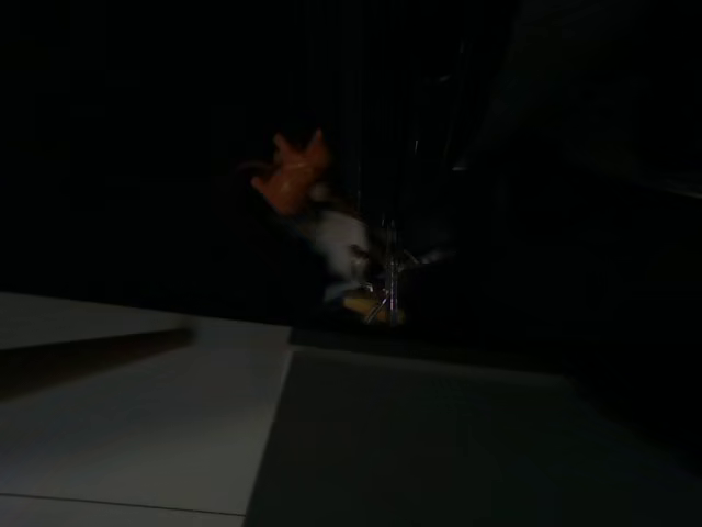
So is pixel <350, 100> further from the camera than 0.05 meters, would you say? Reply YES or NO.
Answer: YES
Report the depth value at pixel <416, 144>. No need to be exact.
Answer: That's 0.08 meters.
